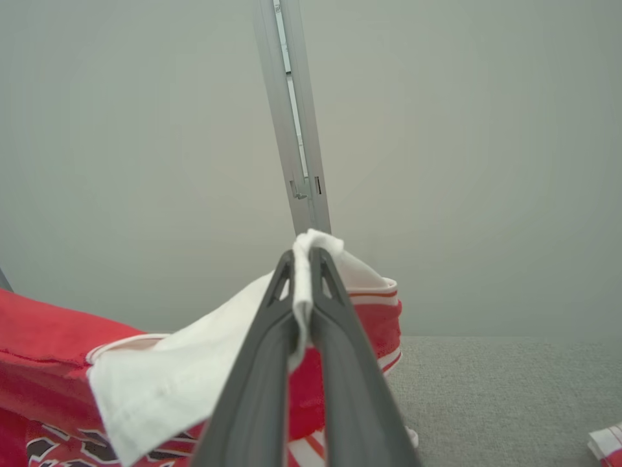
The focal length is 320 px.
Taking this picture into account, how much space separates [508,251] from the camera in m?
0.538

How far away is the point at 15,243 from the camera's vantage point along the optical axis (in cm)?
74.8

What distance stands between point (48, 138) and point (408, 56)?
2.245 feet

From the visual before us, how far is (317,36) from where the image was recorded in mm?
446

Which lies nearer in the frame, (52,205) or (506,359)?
(506,359)

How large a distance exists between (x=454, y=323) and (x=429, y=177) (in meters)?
0.291

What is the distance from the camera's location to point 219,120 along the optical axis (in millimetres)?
521

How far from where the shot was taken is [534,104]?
441 mm

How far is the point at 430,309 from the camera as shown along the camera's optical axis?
61.1 centimetres

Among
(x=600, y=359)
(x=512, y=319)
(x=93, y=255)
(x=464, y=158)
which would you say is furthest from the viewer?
(x=93, y=255)

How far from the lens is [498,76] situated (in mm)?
432

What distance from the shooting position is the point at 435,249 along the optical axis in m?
0.560

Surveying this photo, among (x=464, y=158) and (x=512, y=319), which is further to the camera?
(x=512, y=319)

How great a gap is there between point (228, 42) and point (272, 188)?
9.25 inches

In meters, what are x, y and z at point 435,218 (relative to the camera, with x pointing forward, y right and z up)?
(0.537, 0.205, 0.025)

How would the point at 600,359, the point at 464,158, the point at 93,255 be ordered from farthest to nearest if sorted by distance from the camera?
the point at 93,255 → the point at 464,158 → the point at 600,359

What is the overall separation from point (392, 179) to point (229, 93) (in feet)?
0.974

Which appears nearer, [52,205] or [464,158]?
[464,158]

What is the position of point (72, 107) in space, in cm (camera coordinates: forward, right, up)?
(56.2, -45.0, 23.8)

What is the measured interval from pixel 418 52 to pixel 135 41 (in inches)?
17.45

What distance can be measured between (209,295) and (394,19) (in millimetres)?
602

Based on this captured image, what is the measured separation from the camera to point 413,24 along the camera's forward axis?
0.420 metres

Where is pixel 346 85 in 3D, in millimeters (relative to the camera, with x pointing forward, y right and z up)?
(469, 53, 217)
